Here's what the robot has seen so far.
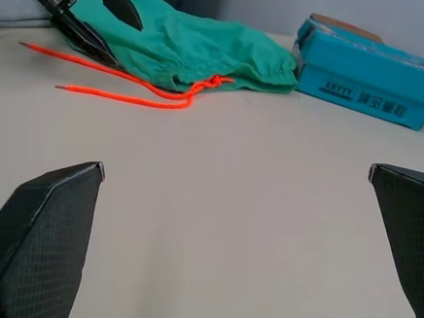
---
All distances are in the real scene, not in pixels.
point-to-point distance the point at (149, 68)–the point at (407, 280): 0.412 meters.
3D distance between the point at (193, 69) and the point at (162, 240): 0.300 meters.
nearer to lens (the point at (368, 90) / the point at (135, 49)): The point at (135, 49).
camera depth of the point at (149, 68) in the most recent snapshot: 0.455 meters.
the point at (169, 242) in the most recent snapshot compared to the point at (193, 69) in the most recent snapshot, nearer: The point at (169, 242) in the most recent snapshot.
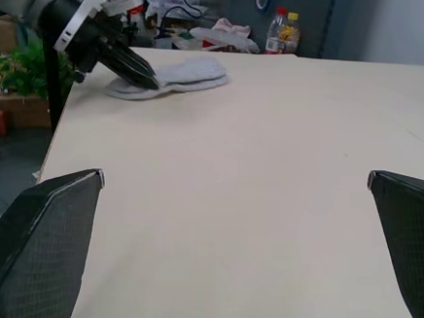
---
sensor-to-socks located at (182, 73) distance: 0.514 meters.
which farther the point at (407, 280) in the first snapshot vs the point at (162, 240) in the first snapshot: The point at (162, 240) in the first snapshot.
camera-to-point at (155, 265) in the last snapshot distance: 0.212 meters.
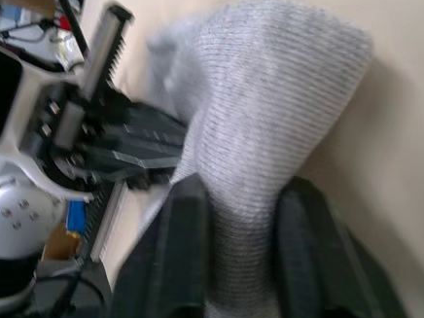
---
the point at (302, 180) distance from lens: 0.086 meters.
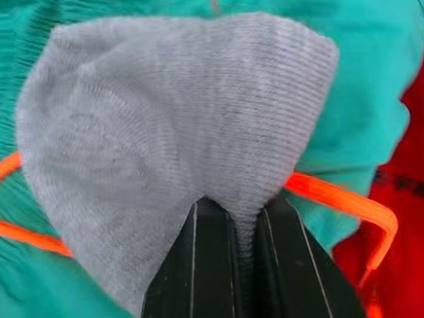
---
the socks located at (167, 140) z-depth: 0.095 meters.
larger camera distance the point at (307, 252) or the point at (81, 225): The point at (81, 225).
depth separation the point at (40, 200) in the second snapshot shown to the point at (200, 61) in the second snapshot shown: 0.492 meters.
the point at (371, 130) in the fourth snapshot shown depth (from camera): 0.096 meters.
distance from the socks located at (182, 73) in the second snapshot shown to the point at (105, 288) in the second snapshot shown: 0.368 meters.
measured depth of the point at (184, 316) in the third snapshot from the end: 0.183 meters.
